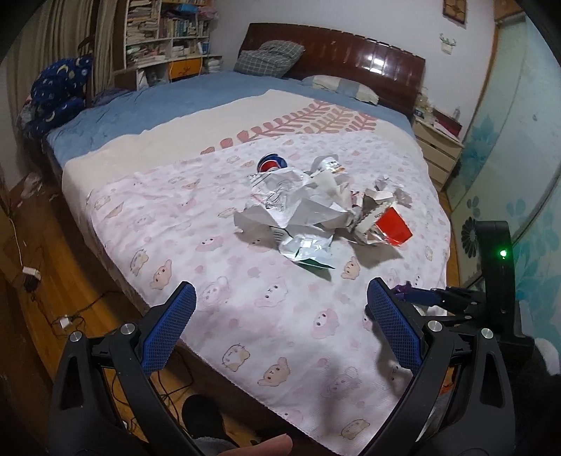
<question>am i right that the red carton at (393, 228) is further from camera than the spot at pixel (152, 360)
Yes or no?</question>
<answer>Yes</answer>
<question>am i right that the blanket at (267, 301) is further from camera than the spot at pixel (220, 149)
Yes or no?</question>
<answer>No</answer>
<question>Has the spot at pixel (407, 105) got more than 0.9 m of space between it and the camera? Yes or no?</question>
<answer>Yes</answer>
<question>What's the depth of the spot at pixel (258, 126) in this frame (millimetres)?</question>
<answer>About 622 mm from the camera.</answer>
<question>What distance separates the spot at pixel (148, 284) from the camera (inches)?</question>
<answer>Somewhere near 7.4 in.</answer>
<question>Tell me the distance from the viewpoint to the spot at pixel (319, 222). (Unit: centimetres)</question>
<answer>I'd estimate 24.5 cm.</answer>
